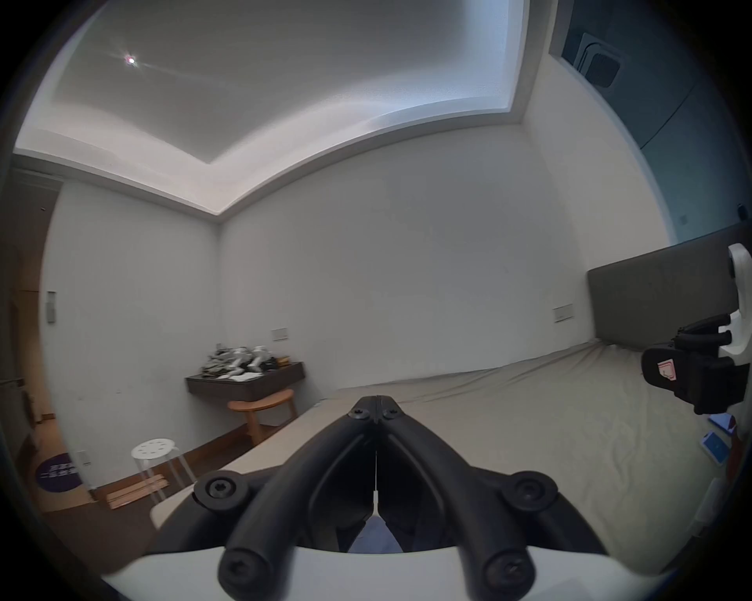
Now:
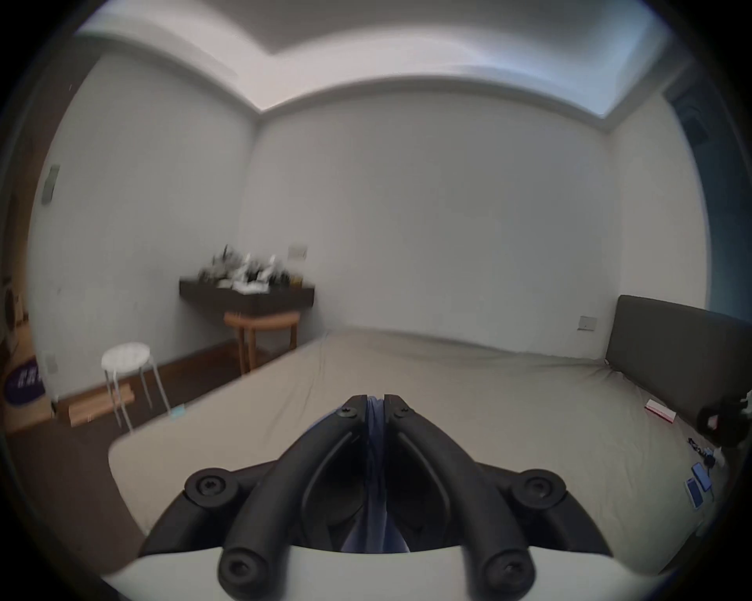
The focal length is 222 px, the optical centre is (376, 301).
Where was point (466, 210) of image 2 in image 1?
[410, 255]
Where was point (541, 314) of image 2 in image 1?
[512, 323]
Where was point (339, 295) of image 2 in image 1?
[325, 364]
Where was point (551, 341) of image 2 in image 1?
[532, 343]
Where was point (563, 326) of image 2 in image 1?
[539, 325]
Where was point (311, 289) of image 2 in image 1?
[299, 365]
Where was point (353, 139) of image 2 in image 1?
[299, 222]
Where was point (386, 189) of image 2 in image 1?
[337, 260]
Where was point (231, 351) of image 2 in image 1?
[244, 433]
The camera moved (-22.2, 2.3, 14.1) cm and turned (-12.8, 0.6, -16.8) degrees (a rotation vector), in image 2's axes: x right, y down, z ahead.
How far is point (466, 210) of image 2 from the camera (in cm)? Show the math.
Same point in image 1: (410, 255)
Lens distortion: too large to triangulate
Estimated depth ≈ 125.6 cm
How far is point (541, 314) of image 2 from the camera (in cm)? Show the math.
Same point in image 1: (512, 323)
Lens distortion: too large to triangulate
Estimated depth ≈ 118.7 cm
